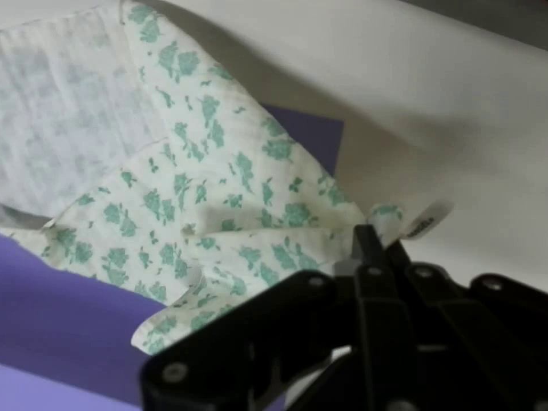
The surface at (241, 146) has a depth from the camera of 9.2in.
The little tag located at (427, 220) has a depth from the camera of 12.4in.
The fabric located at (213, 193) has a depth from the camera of 10.1in.
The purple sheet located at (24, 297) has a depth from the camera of 12.6in.
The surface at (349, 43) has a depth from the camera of 11.3in.
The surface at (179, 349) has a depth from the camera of 3.7in.
